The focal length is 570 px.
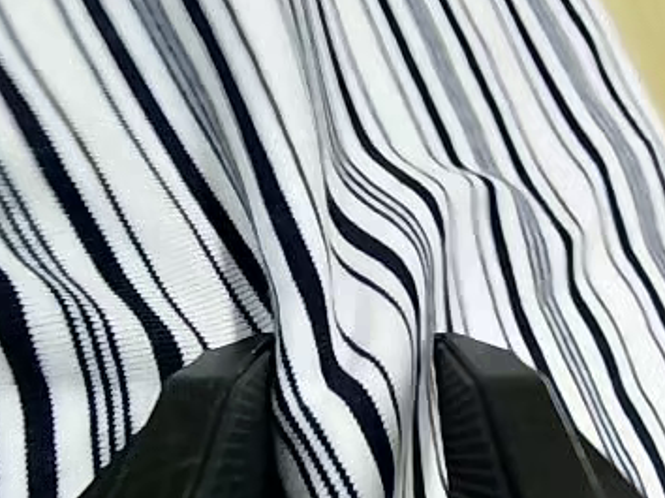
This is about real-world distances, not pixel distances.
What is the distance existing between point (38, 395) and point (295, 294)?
4.0 cm

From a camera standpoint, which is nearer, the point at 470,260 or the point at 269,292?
the point at 269,292

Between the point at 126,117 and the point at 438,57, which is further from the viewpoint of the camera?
the point at 438,57

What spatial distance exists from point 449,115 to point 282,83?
50 mm

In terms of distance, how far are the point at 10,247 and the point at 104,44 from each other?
3.9cm

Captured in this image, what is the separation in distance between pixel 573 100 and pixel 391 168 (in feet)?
0.189

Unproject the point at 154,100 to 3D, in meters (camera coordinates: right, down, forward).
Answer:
(-0.031, -0.025, 0.105)

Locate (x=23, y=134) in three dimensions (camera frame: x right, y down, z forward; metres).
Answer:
(-0.050, -0.018, 0.098)

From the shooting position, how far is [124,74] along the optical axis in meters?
0.106

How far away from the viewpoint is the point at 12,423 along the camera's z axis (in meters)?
0.082

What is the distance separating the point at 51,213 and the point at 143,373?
30mm

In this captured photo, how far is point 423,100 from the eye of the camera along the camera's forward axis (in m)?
0.139

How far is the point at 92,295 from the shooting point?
92 millimetres

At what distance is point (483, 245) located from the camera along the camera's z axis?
133 millimetres

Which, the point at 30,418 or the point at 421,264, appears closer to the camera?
the point at 30,418

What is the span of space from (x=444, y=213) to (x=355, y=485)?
0.070 metres

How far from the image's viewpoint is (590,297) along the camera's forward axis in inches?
5.51

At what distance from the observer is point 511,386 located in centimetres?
7.0

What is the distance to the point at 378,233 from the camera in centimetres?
11.3

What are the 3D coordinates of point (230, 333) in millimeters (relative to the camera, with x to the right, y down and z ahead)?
(-17, 14, 95)

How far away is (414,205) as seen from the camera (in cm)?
12.7
